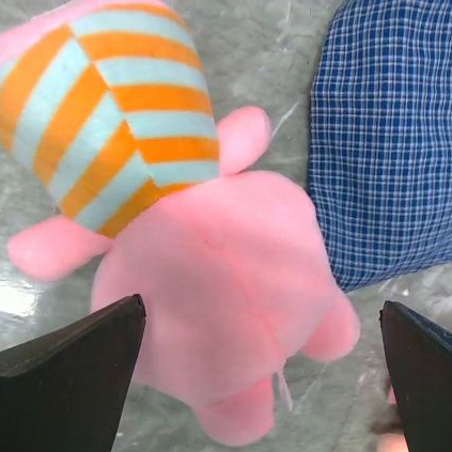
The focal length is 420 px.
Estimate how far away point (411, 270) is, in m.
0.284
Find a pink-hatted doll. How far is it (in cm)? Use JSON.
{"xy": [91, 91], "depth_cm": 13.9}
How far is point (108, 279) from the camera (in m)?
0.169
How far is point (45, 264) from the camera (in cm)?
17.3
